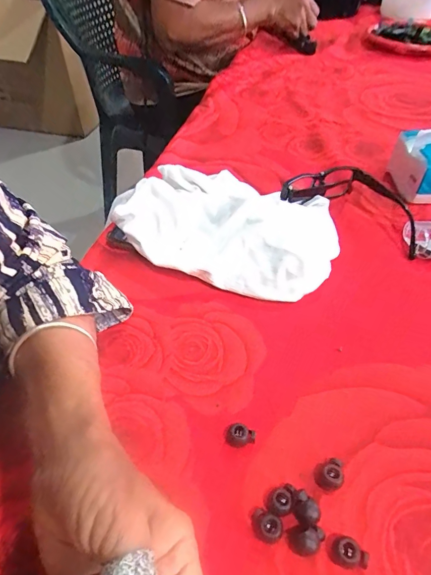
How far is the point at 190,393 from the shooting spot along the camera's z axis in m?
0.279

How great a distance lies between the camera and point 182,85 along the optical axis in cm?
87.6

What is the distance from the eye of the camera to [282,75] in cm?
75.5

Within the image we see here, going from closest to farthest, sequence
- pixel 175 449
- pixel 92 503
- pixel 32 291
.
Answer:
pixel 92 503
pixel 175 449
pixel 32 291

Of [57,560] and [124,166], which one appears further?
[124,166]

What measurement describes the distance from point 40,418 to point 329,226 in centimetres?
30.8

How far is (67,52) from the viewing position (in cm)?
139.1

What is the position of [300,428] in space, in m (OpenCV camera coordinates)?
(0.060, 0.101, 0.256)

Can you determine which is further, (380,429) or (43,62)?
(43,62)

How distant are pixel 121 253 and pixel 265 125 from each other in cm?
35.4

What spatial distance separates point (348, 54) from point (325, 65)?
80mm

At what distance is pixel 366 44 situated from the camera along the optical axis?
2.770ft

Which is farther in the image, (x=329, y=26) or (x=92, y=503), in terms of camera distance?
(x=329, y=26)

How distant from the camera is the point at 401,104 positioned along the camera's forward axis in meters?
0.643

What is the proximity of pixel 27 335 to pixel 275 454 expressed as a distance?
0.616 feet

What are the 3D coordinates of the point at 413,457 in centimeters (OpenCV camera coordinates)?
(13.2, 11.4, 23.8)

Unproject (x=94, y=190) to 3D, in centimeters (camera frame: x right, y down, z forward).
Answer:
(-45.7, -35.7, 145.6)

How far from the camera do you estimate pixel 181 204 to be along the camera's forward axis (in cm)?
41.6

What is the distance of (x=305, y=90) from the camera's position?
0.719 metres

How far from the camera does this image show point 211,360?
0.299 m

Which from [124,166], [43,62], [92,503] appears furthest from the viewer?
[43,62]

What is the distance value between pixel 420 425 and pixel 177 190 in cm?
32.8

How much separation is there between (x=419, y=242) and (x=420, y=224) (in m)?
0.018
